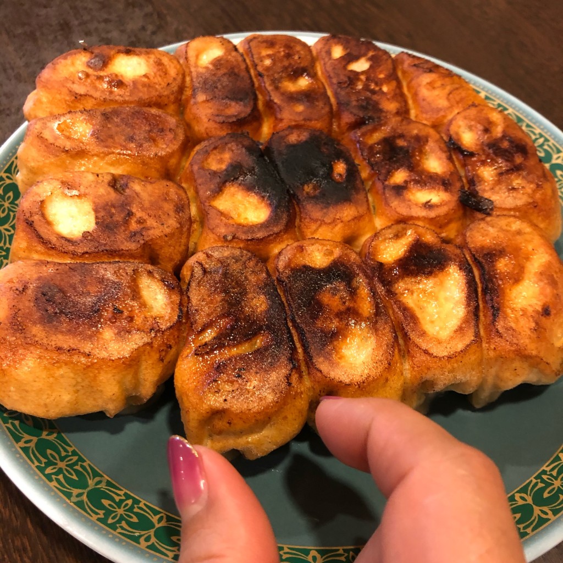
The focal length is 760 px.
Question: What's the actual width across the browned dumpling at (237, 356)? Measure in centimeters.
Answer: 3.5 cm.

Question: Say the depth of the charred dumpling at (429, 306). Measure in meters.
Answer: 0.232 m.

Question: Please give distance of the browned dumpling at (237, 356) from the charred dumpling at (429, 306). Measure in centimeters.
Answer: 6.2 cm.

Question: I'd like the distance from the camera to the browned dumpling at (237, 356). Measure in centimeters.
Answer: 21.8 cm.

